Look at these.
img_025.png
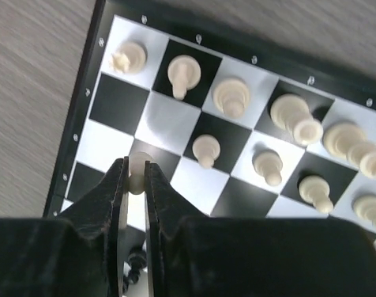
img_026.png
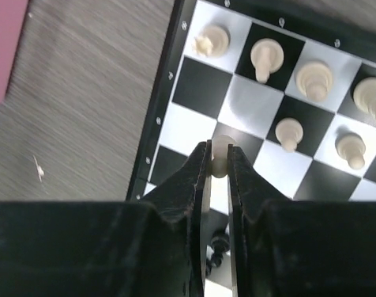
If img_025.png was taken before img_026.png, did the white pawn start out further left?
Yes
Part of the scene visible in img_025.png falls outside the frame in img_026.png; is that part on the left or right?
Right
